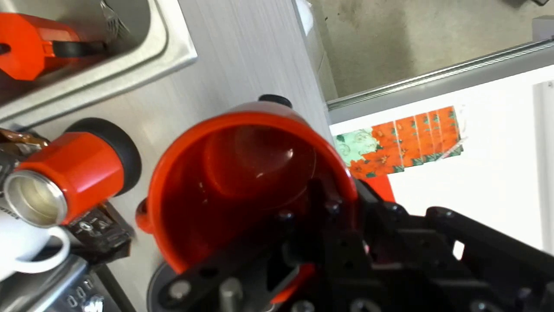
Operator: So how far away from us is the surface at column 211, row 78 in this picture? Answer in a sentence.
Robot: In this image, the depth of the surface at column 211, row 78 is roughly 0.362 meters.
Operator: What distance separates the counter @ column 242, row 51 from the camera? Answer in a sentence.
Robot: The distance between the lens and the counter @ column 242, row 51 is 0.342 meters.
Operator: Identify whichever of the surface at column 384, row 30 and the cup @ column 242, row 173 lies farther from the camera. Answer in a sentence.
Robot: Of the surface at column 384, row 30 and the cup @ column 242, row 173, the one sitting further away is the surface at column 384, row 30.
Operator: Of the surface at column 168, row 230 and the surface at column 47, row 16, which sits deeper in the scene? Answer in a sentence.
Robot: Between the surface at column 168, row 230 and the surface at column 47, row 16, the greater distance from the camera belongs to the surface at column 47, row 16.
